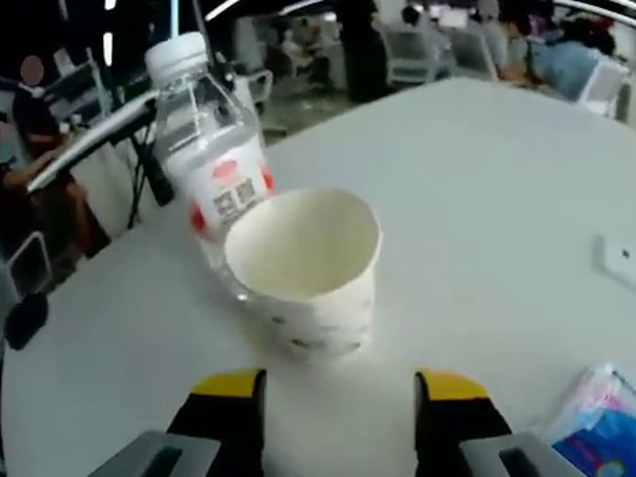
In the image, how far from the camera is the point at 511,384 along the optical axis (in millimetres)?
119

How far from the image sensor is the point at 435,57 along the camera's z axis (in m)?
1.94

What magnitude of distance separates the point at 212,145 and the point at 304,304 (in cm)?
8.9

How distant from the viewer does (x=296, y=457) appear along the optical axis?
0.12 metres

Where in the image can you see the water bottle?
(214,157)

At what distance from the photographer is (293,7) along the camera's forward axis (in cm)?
366.2

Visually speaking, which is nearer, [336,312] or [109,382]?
[336,312]

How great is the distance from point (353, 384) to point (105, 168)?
5.191 ft

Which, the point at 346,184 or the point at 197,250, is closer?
the point at 197,250

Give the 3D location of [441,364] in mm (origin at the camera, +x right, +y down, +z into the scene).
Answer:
(68, 71, 142)

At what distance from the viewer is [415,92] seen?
56.9cm

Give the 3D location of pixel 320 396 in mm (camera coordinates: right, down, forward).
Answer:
(0, 87, 144)

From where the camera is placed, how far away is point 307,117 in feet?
9.91

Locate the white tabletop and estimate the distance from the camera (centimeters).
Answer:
[515, 184], 25.0 centimeters

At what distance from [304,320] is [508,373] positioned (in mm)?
120

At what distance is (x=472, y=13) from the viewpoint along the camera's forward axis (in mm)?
2021

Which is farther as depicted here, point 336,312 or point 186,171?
point 186,171

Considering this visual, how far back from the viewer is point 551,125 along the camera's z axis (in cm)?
35.6

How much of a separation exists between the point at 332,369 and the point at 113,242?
0.35 meters
